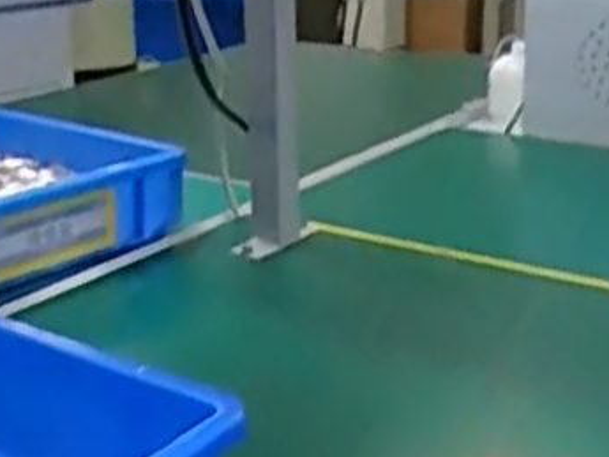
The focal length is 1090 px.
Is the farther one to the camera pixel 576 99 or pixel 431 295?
pixel 576 99

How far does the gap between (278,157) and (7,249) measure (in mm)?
247

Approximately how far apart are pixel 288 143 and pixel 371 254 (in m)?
0.119

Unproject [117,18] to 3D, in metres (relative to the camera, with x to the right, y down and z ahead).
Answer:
(-0.365, -0.410, 2.101)

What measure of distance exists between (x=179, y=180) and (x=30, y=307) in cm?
22.6

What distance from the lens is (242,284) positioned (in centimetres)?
86.4

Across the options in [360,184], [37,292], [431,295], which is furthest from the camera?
[360,184]

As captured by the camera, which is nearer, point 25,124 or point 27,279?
point 27,279

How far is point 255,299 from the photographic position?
85.3 cm

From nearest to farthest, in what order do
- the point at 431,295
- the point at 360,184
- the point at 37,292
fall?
the point at 37,292 < the point at 431,295 < the point at 360,184

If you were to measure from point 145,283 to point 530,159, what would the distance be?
0.532m

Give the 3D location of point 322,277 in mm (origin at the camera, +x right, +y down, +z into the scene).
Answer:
(14, 40, 885)

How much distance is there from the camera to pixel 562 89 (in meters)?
1.201

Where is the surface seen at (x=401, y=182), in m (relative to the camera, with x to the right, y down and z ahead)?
(0.102, -0.048, 1.148)

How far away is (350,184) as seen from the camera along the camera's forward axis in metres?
1.086

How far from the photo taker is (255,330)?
0.829m

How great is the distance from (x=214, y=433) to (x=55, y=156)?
0.548m

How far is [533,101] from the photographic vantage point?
1.234 meters

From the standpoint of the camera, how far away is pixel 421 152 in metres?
1.157

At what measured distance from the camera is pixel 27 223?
2.564 feet

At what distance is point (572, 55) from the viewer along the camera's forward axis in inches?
46.54

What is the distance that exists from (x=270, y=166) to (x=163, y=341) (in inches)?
7.91

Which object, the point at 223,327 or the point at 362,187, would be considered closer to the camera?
the point at 223,327
